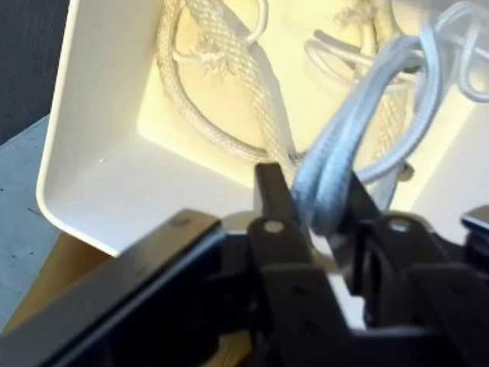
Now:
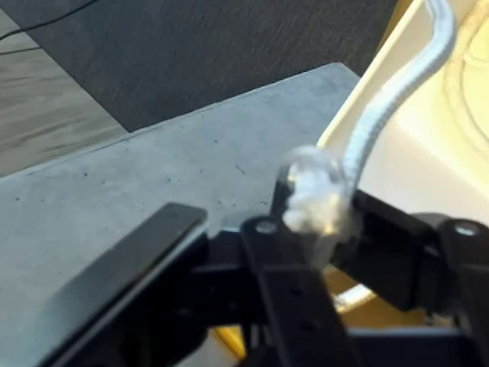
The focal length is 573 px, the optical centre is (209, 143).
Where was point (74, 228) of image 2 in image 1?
out of view
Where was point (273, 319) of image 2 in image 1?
on the gripper
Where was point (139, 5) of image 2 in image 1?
out of view
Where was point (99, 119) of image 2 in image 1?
out of view
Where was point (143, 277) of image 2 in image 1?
on the gripper
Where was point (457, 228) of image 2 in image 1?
on the gripper
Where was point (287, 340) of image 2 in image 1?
on the gripper
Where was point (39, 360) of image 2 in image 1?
on the gripper
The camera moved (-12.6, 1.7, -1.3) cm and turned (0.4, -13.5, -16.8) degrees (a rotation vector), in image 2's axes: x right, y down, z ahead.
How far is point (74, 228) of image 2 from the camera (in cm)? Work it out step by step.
Same point in image 1: out of view, so can't triangulate
Estimated depth ≈ 67.6 cm
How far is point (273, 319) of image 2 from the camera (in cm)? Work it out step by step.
Same point in image 1: it moves with the camera, so can't triangulate
Estimated depth ≈ 9.1 cm
